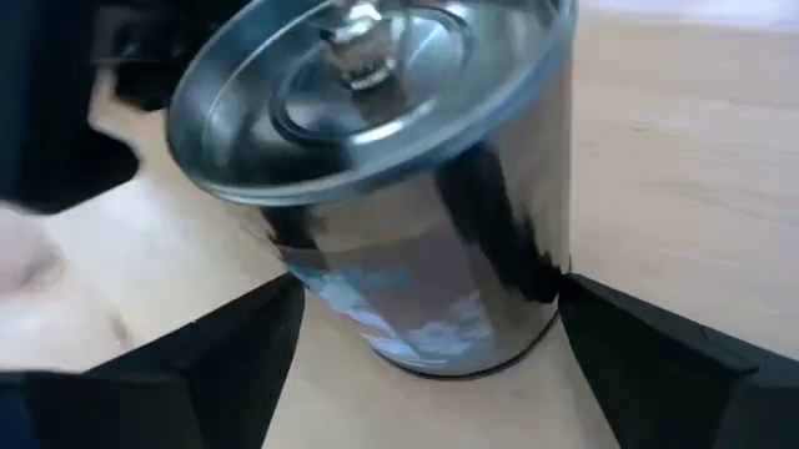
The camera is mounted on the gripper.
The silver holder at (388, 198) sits 5.9 centimeters from the gripper's fingertips.
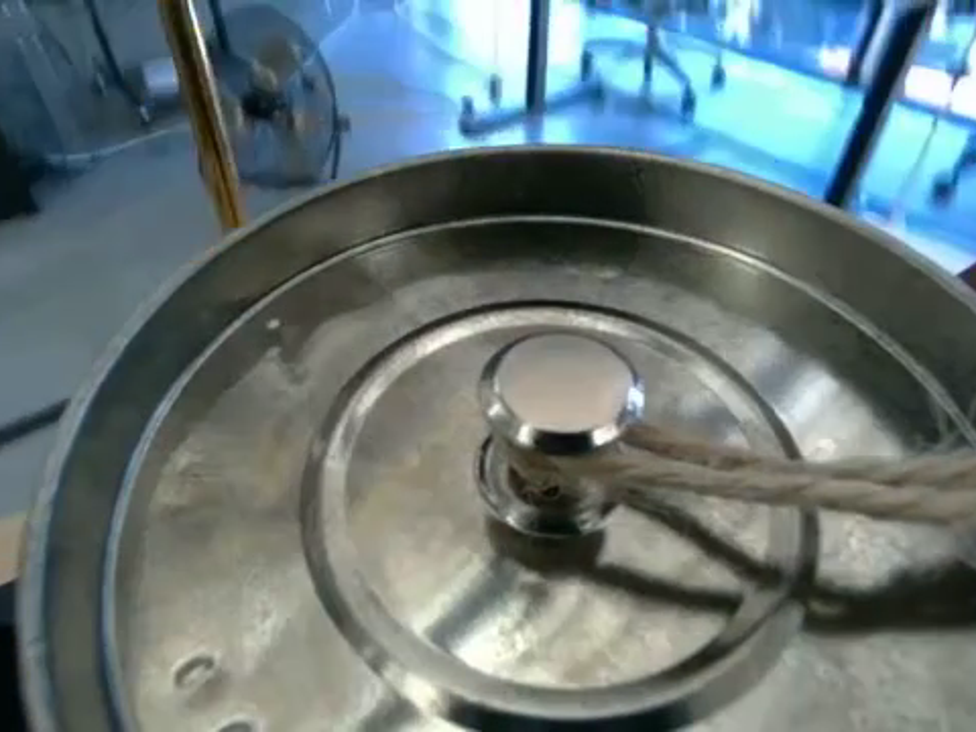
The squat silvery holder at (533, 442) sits 1.9 centimeters from the gripper's fingertips.
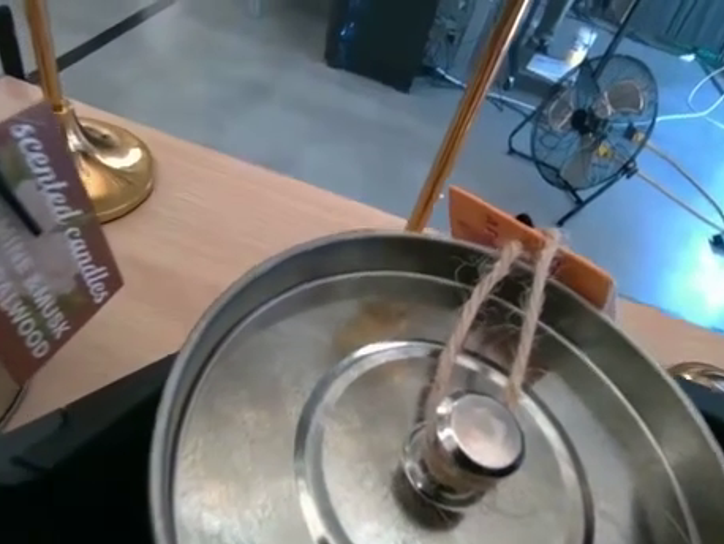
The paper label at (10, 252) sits 8.1 centimeters from the gripper's fingertips.
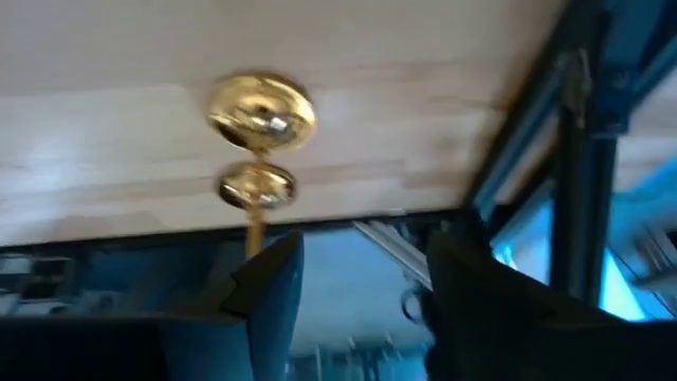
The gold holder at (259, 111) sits 13.8 centimeters from the gripper's fingertips.
